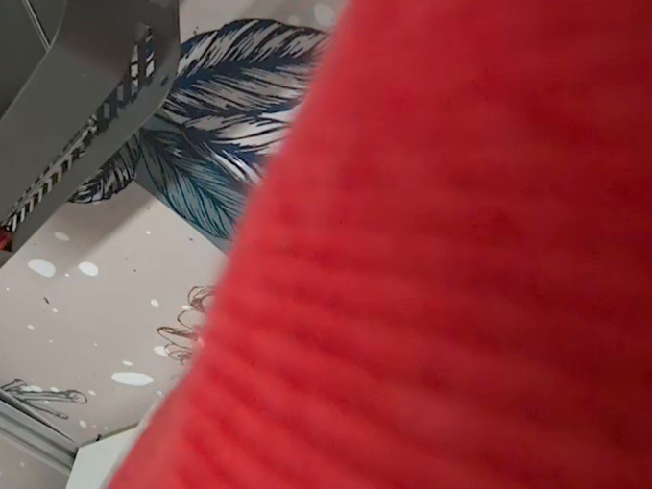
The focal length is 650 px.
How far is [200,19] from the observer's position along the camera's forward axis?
45.4cm

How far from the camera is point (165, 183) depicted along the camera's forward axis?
57.6 centimetres

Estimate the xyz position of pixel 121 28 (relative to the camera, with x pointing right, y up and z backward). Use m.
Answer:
(-0.090, 0.089, -0.270)

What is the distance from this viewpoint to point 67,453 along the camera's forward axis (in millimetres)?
984

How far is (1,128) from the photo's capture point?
0.925ft

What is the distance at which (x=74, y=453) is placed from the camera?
994mm

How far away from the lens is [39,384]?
88.9cm

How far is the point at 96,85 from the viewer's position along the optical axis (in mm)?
274

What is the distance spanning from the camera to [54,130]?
293 mm

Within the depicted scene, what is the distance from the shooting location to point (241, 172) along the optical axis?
55.8 centimetres
